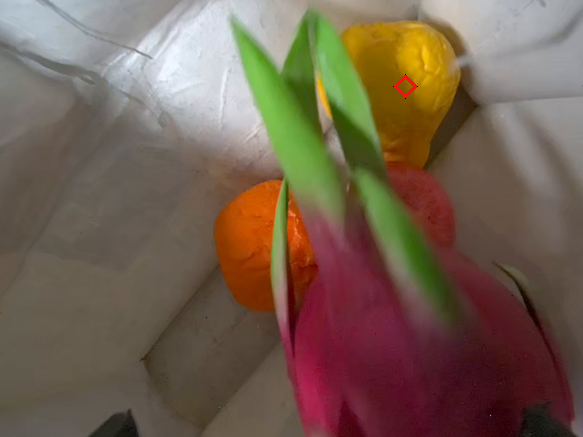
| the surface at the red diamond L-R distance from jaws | 4.0 centimeters right |
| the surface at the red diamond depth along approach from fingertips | 11.2 centimeters |
